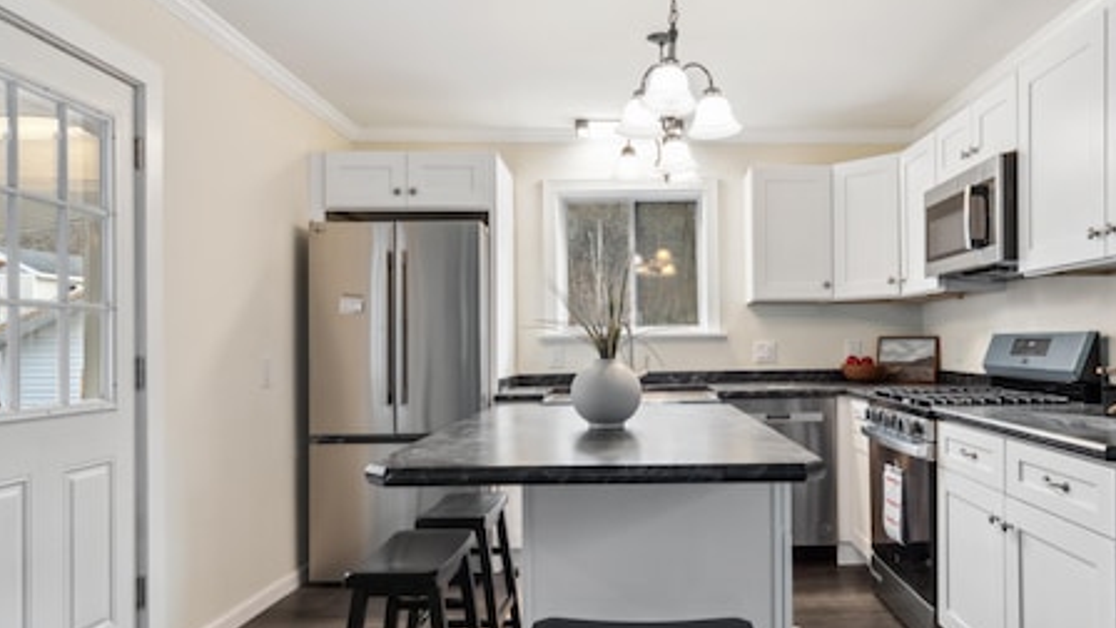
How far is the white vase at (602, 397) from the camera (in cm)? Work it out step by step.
Opposite edges: (570, 392), (642, 392)
True span ≈ 18.6 cm
Span in pixels = 642 - 570 = 72 px
Focal length ≈ 850 px
Depth = focal length · true span / span in pixels = 850 · 18.6 / 72 = 219.6 cm
